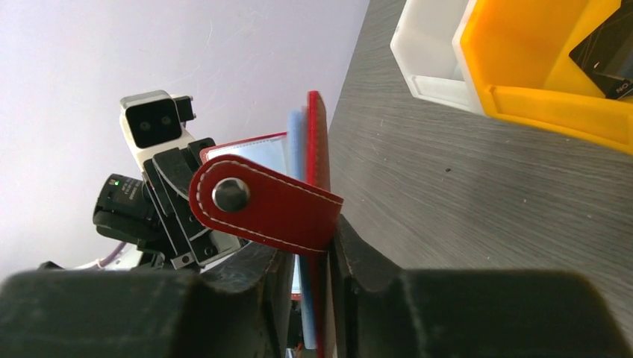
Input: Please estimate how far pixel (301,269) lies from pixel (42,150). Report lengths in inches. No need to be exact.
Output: 31 inches or so.
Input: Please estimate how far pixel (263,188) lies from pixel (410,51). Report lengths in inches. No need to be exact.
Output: 12 inches or so.
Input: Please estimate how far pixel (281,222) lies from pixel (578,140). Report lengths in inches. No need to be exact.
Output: 9 inches or so.
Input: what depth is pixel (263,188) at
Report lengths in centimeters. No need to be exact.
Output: I'd estimate 8 centimeters.
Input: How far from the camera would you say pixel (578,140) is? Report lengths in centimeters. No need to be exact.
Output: Close to 21 centimeters.
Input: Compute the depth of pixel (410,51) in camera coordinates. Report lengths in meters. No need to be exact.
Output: Roughly 0.33 meters.
